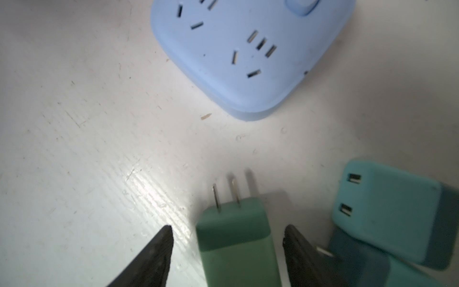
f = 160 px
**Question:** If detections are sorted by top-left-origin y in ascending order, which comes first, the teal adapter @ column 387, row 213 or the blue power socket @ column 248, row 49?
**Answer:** The blue power socket

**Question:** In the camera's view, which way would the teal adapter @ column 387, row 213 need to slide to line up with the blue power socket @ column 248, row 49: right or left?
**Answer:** Left

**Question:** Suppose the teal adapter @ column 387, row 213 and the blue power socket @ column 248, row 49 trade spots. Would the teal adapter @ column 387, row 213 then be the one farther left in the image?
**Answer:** Yes

